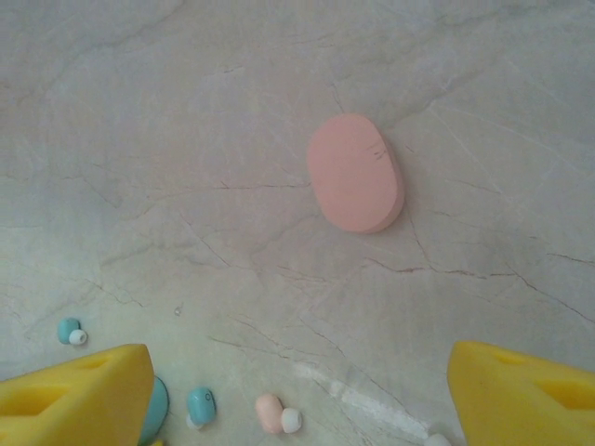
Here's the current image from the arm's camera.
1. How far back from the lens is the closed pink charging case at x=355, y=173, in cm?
17.2 centimetres
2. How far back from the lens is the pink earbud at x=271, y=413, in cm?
20.1 centimetres
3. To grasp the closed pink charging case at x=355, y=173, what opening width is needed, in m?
0.042 metres
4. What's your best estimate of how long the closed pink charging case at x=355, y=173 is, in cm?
6.0 centimetres
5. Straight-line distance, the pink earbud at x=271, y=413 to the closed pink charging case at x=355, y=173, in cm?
13.8 centimetres
